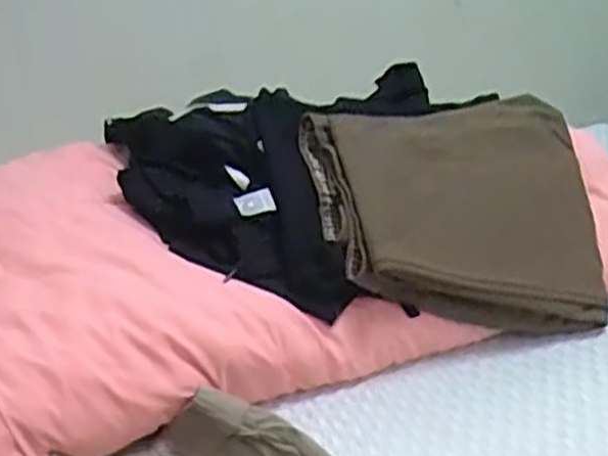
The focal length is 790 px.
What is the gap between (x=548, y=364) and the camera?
82.6cm

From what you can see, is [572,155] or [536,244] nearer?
[536,244]

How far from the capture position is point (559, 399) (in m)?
0.771

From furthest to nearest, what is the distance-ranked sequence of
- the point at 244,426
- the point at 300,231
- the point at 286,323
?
the point at 300,231 → the point at 286,323 → the point at 244,426

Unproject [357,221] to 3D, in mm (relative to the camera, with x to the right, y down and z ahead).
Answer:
(52, -6, 774)

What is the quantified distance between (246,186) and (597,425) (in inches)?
16.61

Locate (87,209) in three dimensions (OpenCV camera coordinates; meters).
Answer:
(-0.243, -0.021, 0.876)

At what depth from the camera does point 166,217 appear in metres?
0.866

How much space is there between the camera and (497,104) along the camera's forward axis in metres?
0.952

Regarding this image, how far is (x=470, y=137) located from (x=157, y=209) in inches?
14.61

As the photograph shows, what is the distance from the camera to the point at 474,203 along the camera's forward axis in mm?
860

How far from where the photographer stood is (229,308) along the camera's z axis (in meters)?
0.718

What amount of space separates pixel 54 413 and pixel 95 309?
0.106 m

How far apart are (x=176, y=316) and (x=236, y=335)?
5.7cm

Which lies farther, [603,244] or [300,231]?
[603,244]

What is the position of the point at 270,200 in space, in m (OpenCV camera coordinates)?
(-0.035, -0.028, 0.808)

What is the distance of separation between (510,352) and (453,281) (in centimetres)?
12.0

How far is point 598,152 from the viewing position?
971 millimetres

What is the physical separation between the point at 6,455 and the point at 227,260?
280mm

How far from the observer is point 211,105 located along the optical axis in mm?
1005

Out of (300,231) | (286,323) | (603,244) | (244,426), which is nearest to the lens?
(244,426)

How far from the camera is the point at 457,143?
92.4 cm
